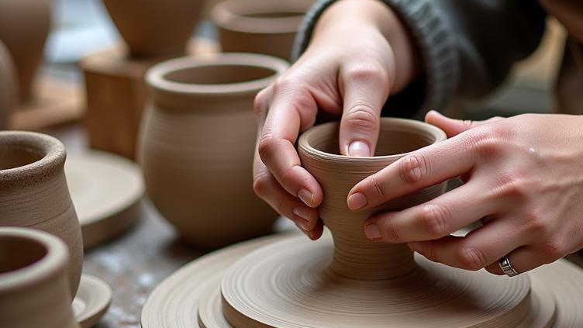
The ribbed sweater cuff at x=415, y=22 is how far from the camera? 0.981 meters
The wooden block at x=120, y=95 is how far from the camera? 1.122 meters
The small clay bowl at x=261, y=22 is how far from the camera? 1.128 meters
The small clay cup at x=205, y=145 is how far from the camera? 0.960 meters
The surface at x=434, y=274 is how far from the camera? 0.851 meters
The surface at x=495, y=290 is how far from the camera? 0.842 meters
